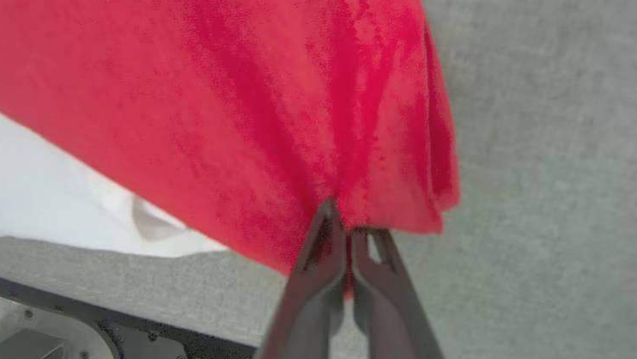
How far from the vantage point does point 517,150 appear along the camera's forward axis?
4.30 inches

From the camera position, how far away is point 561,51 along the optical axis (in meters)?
0.102

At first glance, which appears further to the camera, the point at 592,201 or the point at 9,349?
the point at 9,349

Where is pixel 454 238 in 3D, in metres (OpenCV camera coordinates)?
(0.039, 0.017, 0.119)

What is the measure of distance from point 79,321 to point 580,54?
1.352 feet

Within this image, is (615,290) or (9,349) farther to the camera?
(9,349)

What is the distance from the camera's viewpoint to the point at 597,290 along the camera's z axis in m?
0.113

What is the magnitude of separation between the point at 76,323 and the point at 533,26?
0.410m

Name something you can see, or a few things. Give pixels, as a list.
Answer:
- garment (209, 42)

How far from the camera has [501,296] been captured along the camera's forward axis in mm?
119

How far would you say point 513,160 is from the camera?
0.110m

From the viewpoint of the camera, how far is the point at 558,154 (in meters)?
0.108

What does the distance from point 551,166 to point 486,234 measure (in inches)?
1.00

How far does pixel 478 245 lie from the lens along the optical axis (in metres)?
0.117

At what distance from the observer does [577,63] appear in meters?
0.102

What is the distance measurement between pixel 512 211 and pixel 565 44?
4.5 centimetres

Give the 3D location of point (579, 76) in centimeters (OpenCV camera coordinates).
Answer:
(6.6, -2.6, 10.3)
